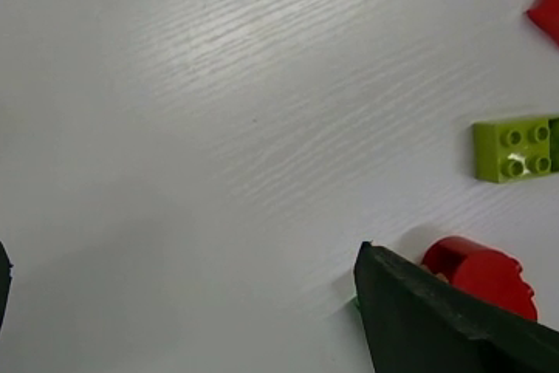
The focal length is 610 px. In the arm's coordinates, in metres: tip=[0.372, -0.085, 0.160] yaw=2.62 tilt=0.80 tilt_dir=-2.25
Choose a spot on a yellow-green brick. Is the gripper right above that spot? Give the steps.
Yellow-green brick: pixel (525, 146)
Spot straight below the gripper: (143, 196)
Error right in the picture ≈ 0.199 m
Error up in the picture ≈ 0.022 m
Picture right, in the arm's axes = (cos(yaw), sin(yaw)) = (cos(2.62), sin(2.62)) = (-0.867, 0.498)
Picture up, in the arm's axes = (-sin(yaw), cos(yaw)) = (-0.498, -0.867)
Move = error right × picture right + error up × picture up = 0.199 × (-0.867, 0.498) + 0.022 × (-0.498, -0.867) = (-0.183, 0.080) m
Goal = tip + move = (0.372, -0.085) + (-0.183, 0.080) = (0.189, -0.005) m
Distance to move = √((-0.183)² + 0.080²) = 0.200 m
Lined up (within 0.02 m)? 0.200 ≥ 0.02, so no
